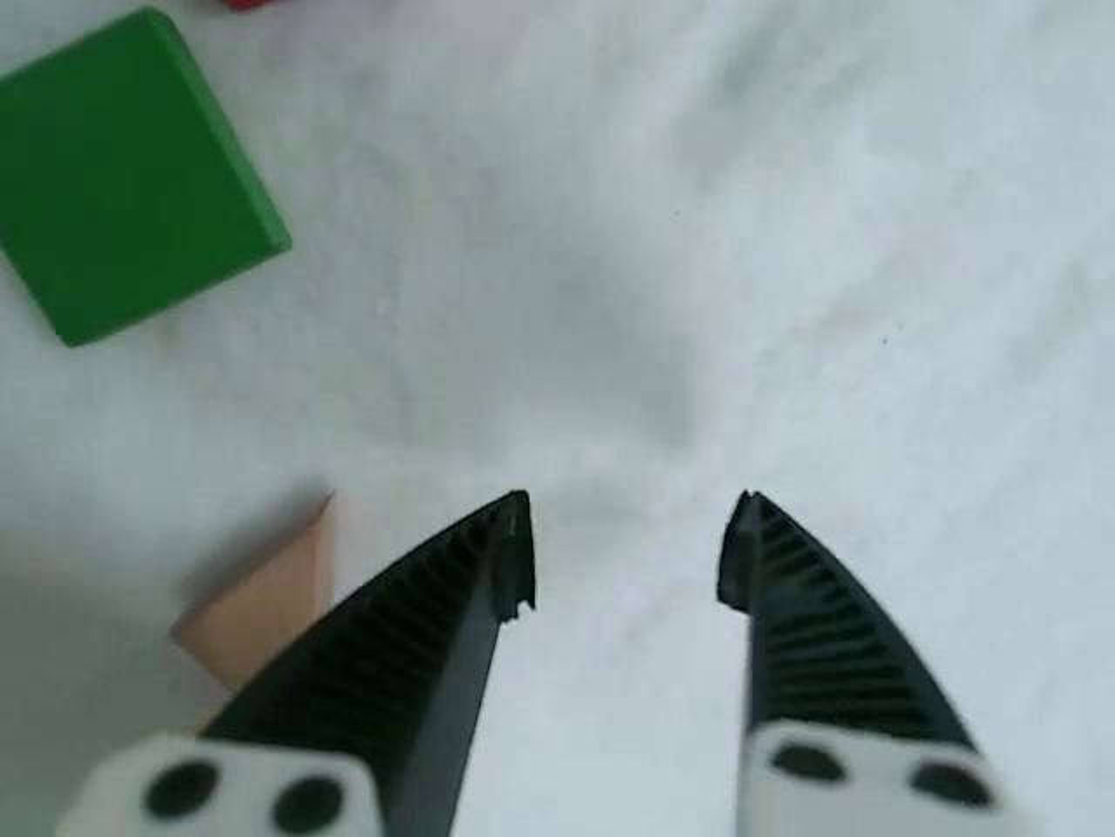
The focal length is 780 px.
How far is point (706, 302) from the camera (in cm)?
12.8
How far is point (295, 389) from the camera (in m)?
0.12
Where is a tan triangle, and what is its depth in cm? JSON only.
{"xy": [270, 595], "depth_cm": 12.4}
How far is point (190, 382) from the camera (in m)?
0.12
